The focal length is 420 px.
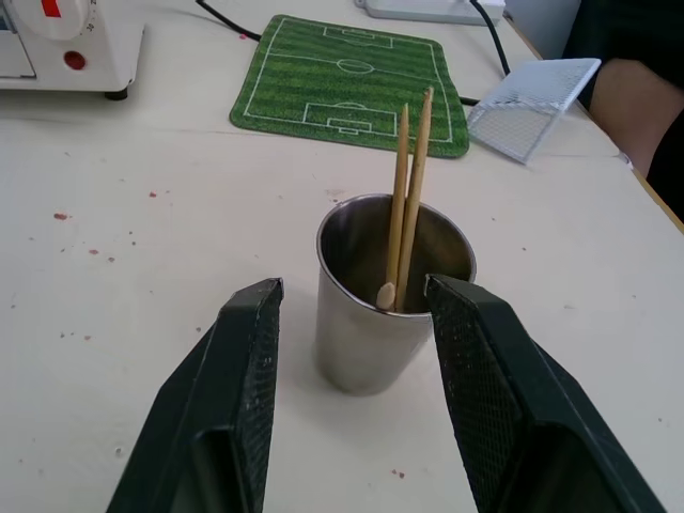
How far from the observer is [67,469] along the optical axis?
7.27 inches

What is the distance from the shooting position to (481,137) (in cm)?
40.1

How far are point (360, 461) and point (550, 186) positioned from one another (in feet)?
0.97

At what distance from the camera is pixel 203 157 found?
331 mm

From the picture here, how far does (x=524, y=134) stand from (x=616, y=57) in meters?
0.16

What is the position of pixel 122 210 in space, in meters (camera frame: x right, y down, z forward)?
(-0.144, -0.031, 0.284)

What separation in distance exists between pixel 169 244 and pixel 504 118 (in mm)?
311

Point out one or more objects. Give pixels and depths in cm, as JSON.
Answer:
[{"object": "cup", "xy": [366, 337], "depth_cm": 17.3}]

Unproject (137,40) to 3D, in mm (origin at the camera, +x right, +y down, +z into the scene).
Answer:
(-175, -191, 372)

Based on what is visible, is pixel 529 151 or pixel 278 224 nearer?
pixel 278 224

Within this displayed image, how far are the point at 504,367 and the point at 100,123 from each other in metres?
0.37

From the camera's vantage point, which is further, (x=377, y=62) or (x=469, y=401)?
(x=377, y=62)

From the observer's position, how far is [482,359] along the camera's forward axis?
0.229 feet

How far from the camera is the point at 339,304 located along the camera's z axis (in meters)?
0.17

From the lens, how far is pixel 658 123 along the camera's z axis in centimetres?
41.8

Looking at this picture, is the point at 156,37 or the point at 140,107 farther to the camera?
the point at 156,37

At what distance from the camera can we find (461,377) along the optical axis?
8.0cm

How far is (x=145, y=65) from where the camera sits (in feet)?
1.33
